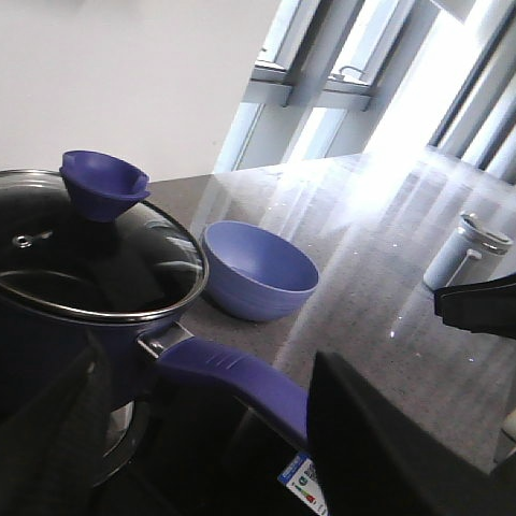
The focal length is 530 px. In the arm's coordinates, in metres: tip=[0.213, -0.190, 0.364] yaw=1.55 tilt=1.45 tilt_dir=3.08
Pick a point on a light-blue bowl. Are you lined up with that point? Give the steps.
Light-blue bowl: at (246, 287)
Spot straight below the gripper: below the image
Gap right in the image ~ 0.114 m
Gap up in the image ~ 0.381 m
Image right, in the arm's axes = (cos(yaw), sin(yaw)) = (cos(1.55), sin(1.55)) = (0.021, 1.000)
Image up, in the arm's axes = (-sin(yaw), cos(yaw)) = (-1.000, 0.021)
Move = gap right * image right + gap up * image up = 0.114 * (0.021, 1.000) + 0.381 * (-1.000, 0.021) = (-0.379, 0.122) m
Target = tip + move = (0.213, -0.190) + (-0.379, 0.122) = (-0.166, -0.068) m
Length of the move = sqrt((-0.379)**2 + 0.122**2) = 0.398 m
Lined up (within 0.02 m)? 0.398 >= 0.02, so no
